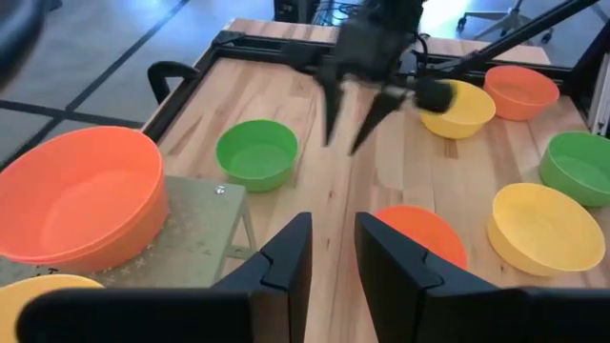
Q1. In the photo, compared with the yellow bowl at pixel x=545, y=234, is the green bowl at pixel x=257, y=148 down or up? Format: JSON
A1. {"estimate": "up"}

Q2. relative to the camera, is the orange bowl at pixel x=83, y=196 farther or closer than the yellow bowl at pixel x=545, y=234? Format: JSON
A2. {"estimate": "closer"}

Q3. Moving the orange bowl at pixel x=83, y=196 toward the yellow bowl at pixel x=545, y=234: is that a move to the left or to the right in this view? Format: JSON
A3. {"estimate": "right"}

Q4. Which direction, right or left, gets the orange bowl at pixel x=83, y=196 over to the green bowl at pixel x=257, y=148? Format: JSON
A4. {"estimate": "right"}

